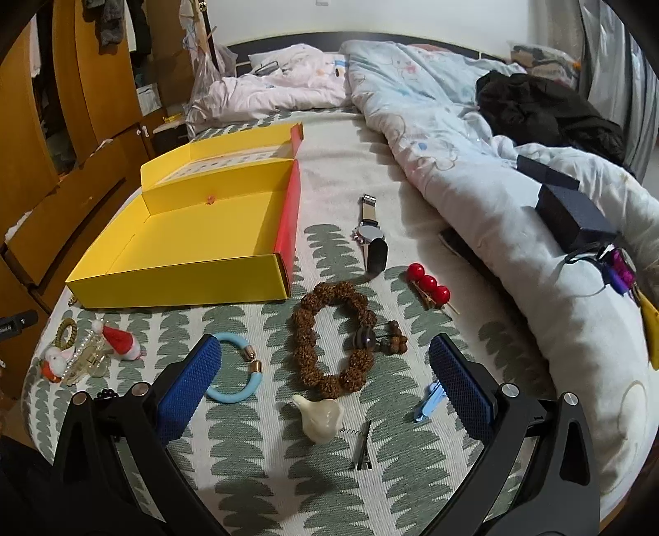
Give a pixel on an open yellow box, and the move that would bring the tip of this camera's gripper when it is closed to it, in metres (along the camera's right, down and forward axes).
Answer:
(185, 243), offset (-0.198, -0.066, 0.193)

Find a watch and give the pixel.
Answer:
(369,235)

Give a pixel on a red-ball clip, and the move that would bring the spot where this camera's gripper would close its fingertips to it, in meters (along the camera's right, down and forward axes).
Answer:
(428, 285), offset (0.100, -0.017, 0.105)

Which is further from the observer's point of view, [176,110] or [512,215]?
[176,110]

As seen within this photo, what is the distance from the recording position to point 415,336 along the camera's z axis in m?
0.210

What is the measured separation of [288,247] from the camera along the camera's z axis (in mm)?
242

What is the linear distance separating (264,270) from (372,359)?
11.3 cm

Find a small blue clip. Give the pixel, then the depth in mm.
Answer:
[428,402], 155 mm

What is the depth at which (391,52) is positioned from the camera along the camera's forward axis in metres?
0.831

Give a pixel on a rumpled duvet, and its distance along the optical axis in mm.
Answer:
(474, 136), 409 mm

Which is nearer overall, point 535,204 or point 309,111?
point 535,204

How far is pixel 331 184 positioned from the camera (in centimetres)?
41.5

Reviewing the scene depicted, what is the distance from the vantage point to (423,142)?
1.298ft

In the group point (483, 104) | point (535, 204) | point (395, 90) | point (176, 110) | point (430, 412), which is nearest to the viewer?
point (430, 412)

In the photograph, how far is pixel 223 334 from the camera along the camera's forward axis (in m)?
0.209

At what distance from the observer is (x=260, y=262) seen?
0.667ft

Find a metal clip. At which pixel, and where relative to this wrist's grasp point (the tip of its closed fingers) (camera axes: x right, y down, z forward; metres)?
(365,447), offset (0.027, 0.091, 0.014)

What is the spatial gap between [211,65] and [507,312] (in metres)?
1.631

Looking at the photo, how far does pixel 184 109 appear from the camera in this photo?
4.408ft

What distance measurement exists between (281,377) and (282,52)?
1465mm

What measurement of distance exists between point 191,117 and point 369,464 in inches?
48.83

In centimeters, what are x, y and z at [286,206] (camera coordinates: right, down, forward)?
(-4.1, -6.0, 25.8)

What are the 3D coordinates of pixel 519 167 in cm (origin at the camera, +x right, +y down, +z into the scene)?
(29.2, -14.6, 28.1)
